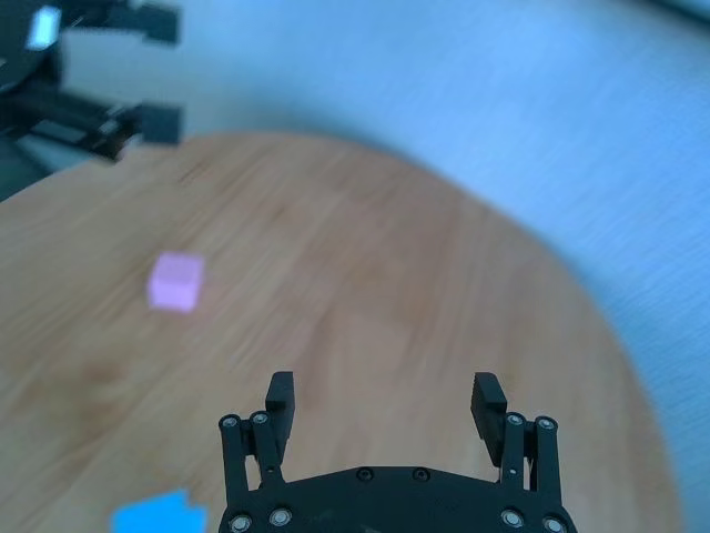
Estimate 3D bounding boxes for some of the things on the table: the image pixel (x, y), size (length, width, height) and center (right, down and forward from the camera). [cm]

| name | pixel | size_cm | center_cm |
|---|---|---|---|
| pink cube | [175, 280] | [3.6, 3.3, 3.1] | [-13.6, 1.4, 33.7] |

